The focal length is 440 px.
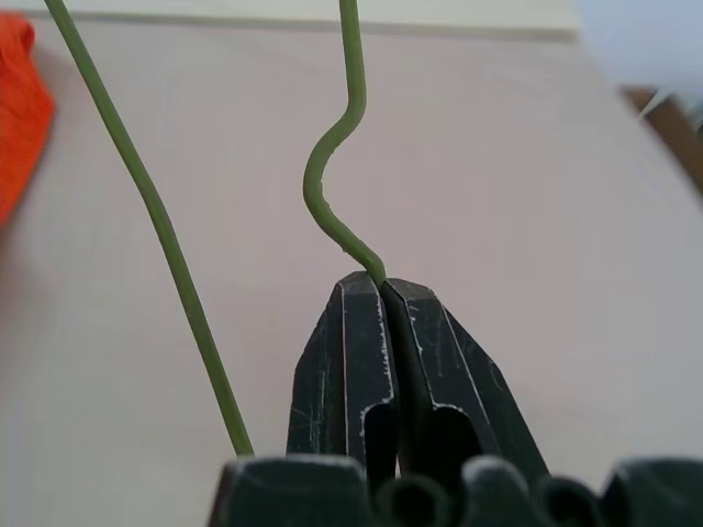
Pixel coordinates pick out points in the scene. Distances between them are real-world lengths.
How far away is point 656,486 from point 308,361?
0.155ft

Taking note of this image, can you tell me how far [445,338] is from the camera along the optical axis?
69 mm

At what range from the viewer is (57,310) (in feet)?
0.622

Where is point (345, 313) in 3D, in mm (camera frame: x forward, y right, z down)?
(72, 0, 9)

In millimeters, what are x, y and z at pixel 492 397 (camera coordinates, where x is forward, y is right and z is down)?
(62, 21, 20)

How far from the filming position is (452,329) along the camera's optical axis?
7.2 cm

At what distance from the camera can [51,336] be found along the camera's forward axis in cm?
18.3

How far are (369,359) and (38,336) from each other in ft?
0.591

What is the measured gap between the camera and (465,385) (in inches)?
2.45

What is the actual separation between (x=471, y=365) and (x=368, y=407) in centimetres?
1.9

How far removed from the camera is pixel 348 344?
67mm

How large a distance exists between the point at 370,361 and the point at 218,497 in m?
0.027

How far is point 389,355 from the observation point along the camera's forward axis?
65 mm

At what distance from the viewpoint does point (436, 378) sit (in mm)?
62

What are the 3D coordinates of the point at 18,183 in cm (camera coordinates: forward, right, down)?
(21.2, -16.3, -3.8)

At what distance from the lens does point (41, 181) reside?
0.225 meters

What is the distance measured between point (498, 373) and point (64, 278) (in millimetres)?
203
